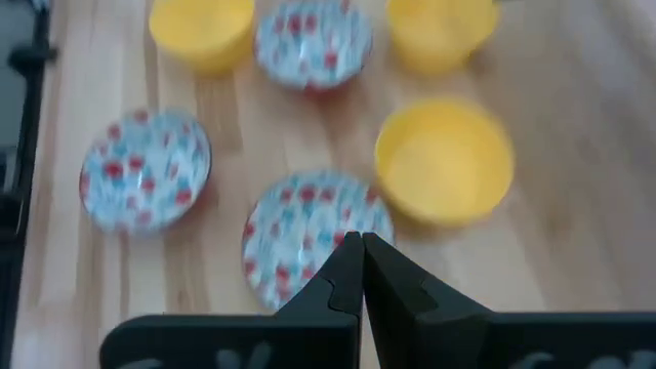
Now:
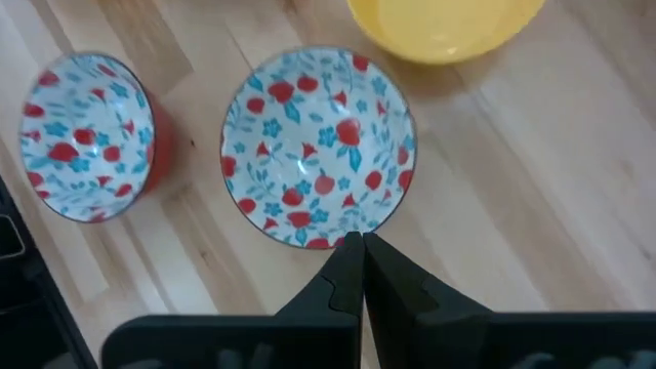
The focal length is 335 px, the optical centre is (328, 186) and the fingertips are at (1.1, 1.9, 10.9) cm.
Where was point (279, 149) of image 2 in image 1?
[287, 233]
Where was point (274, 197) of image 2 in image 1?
[270, 267]
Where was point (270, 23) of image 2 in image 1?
[314, 145]
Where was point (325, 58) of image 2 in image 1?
[347, 184]
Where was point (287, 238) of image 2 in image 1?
[271, 305]
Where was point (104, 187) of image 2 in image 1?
[129, 208]
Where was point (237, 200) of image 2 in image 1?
[245, 258]
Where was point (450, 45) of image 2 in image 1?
[433, 206]
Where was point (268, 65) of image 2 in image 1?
[308, 173]
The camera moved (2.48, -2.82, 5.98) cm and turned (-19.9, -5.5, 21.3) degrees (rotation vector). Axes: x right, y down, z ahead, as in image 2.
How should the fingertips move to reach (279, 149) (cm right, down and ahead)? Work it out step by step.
Same point in image 1: (287, 233)
Lens distortion: small
Corrected for the turn = (287, 233) rotated by (19.9, 5.5, -21.3) degrees = (317, 124)
Parallax in x = 317 - 279 = 38 px
Pixels from centre = 317 - 328 = -11 px
Depth = (focal length * move right - pixels from centre * move ahead) / parallax = (335 * 2.48 - (-11) * 5.98) / 38 = (830.8 - (-65.78)) / 38 = 896.58 / 38 = 23.6 cm
Right of the camera = (x - centre x) * depth / focal length = (279 - 328) * 23.6 / 335 = -3.5 cm
Down from the camera = (y - centre y) * depth / focal length = (149 - 186) * 23.6 / 335 = -2.6 cm
Offset = (right, down, depth) - fingertips = (-3.5, -2.6, 23.6) - (1.1, 1.9, 10.9) = (-4.6, -4.5, 12.7) cm
Between the fingers? no
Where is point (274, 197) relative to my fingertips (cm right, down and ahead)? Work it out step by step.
Same point in image 1: (270, 267)
Lens distortion: small
Corrected for the turn = (270, 267) rotated by (19.9, 5.5, -21.3) degrees = (314, 160)
Parallax in x = 314 - 274 = 40 px
Pixels from centre = 314 - 328 = -14 px
Depth = (focal length * move right - pixels from centre * move ahead) / parallax = (335 * 2.48 - (-14) * 5.98) / 40 = (830.8 - (-83.72)) / 40 = 914.52 / 40 = 22.9 cm
Right of the camera = (x - centre x) * depth / focal length = (274 - 328) * 22.9 / 335 = -3.7 cm
Down from the camera = (y - centre y) * depth / focal length = (197 - 186) * 22.9 / 335 = 0.8 cm
Offset = (right, down, depth) - fingertips = (-3.7, 0.8, 22.9) - (1.1, 1.9, 10.9) = (-4.8, -1.1, 12.0) cm
Between the fingers? no
